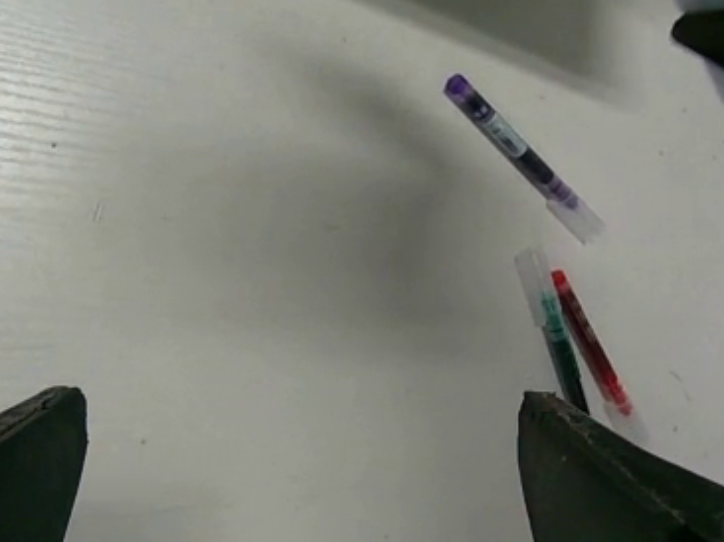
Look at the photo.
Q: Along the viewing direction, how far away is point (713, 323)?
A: about 57.2 centimetres
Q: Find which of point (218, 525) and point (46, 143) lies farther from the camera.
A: point (218, 525)
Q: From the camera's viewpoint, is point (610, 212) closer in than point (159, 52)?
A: no
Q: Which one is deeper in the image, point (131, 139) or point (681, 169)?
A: point (681, 169)
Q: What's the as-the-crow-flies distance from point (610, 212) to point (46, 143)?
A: about 34.2 centimetres
